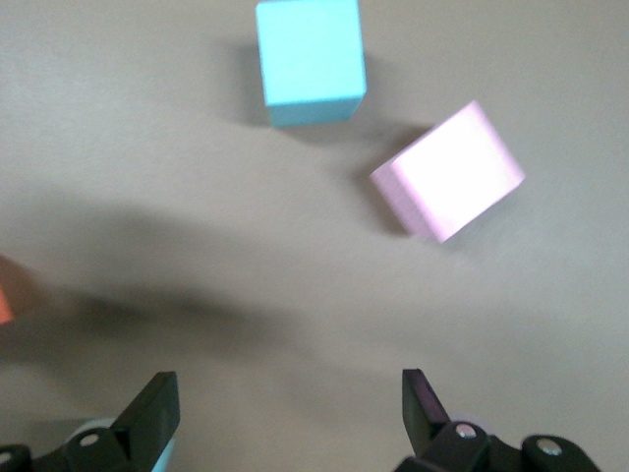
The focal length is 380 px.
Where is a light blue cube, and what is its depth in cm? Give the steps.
Pixel: (309, 38)
Opposite edges: (261, 64), (362, 55)
Size in pixels = √((362 - 261)² + (64 - 55)²) = 101 px
Actual size ≈ 6.0 cm
Distance = focal length · actual size / size in pixels = 380 · 6.0 / 101 = 22.6 cm
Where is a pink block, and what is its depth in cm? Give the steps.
Pixel: (459, 167)
Opposite edges: (421, 137), (476, 216)
Size in pixels = √((476 - 421)² + (216 - 137)²) = 96 px
Actual size ≈ 6.0 cm
Distance = focal length · actual size / size in pixels = 380 · 6.0 / 96 = 23.8 cm
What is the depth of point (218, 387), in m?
0.290
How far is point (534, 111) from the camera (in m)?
0.294
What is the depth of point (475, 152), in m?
0.233
